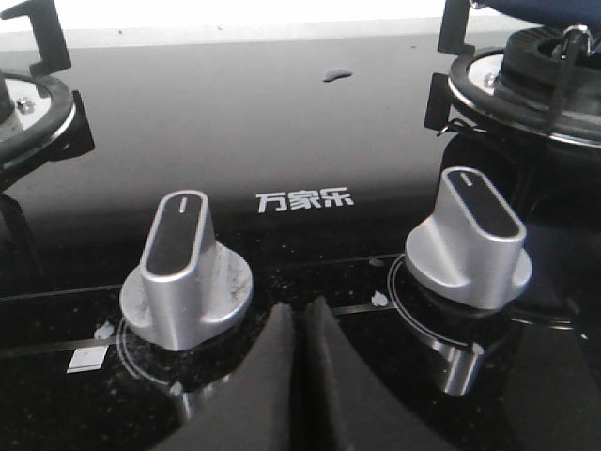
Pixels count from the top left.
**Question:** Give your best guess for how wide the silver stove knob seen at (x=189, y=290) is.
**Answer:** 3.8 cm

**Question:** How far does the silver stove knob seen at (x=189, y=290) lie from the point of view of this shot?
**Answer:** 13.0 cm

